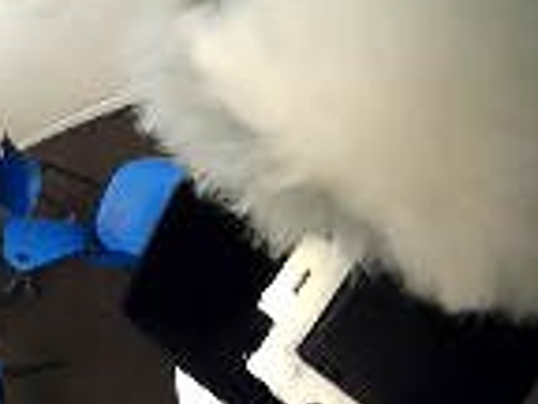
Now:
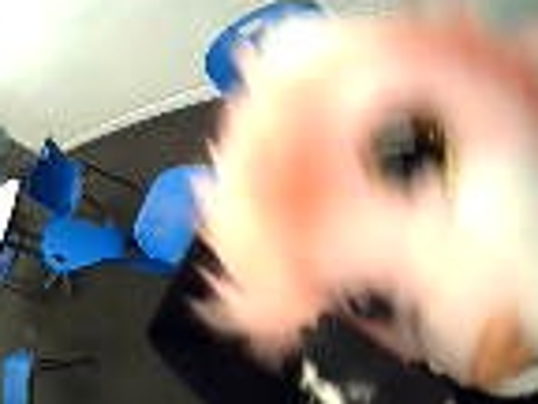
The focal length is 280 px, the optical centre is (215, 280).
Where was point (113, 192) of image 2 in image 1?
[71, 189]
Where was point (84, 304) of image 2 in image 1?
[48, 306]
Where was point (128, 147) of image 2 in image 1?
[82, 145]
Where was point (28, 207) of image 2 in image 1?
out of view
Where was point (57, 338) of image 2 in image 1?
[24, 343]
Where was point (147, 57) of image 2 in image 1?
[102, 51]
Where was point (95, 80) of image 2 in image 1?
[49, 76]
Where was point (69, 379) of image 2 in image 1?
[39, 384]
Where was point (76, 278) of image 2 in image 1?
[39, 279]
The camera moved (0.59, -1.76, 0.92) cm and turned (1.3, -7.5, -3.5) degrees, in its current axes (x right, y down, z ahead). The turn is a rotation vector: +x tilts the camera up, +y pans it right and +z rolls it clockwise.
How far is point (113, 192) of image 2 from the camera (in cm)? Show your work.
In image 1: (71, 189)
Lens distortion: too large to triangulate
Estimated depth: about 247.3 cm
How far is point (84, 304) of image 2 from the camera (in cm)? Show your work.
In image 1: (48, 306)
Lens distortion: too large to triangulate
Estimated depth: about 212.6 cm
